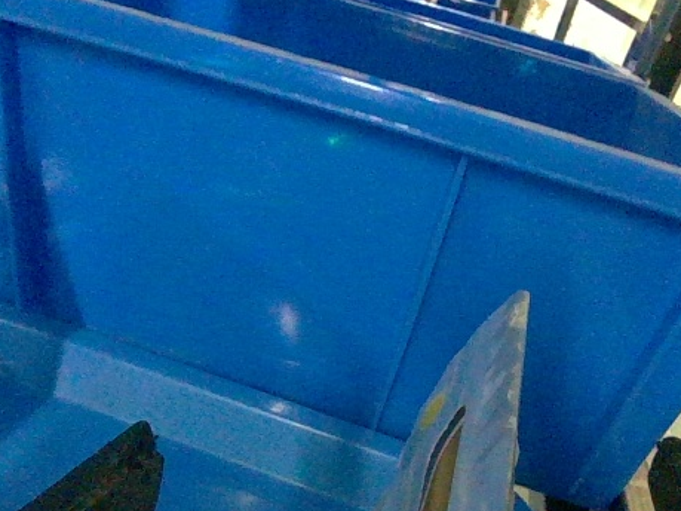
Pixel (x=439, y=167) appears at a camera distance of 22 cm.
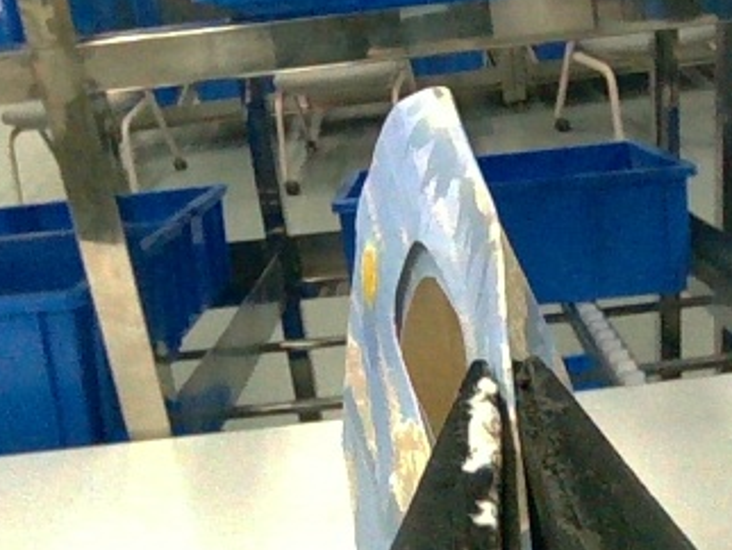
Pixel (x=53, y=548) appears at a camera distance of 72 cm.
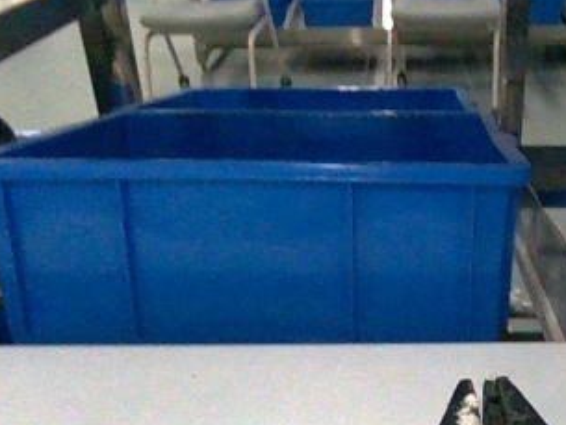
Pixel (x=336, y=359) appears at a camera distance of 56 cm.
